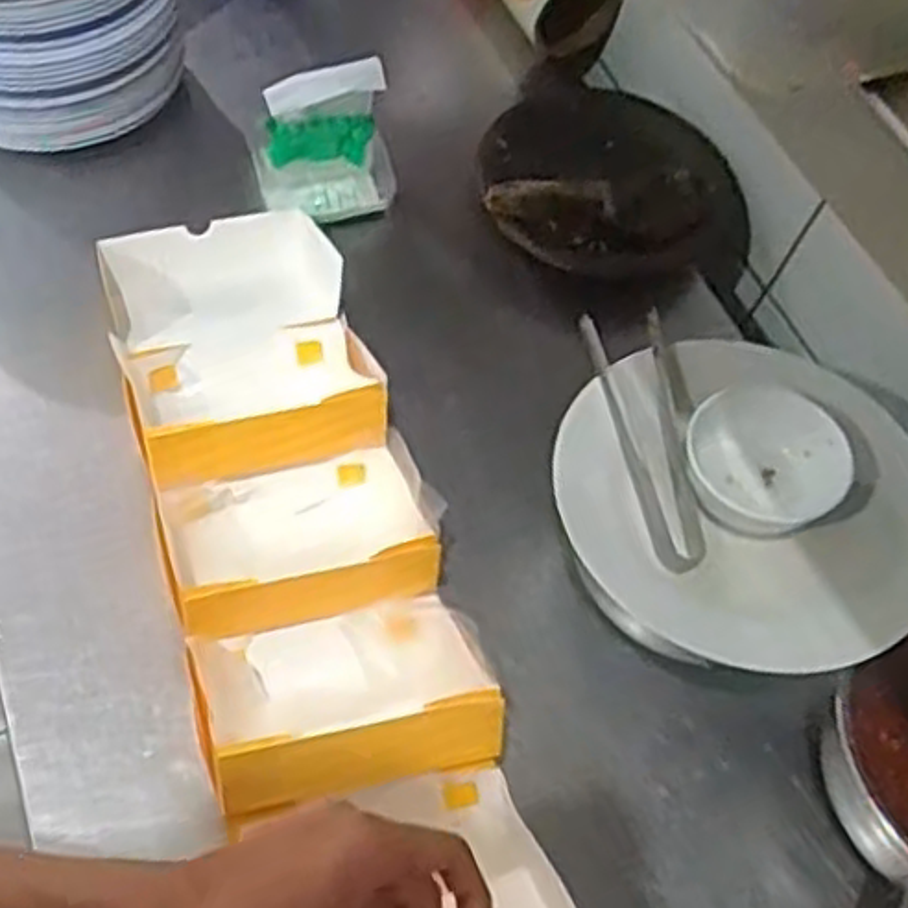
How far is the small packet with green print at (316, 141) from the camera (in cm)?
84.5
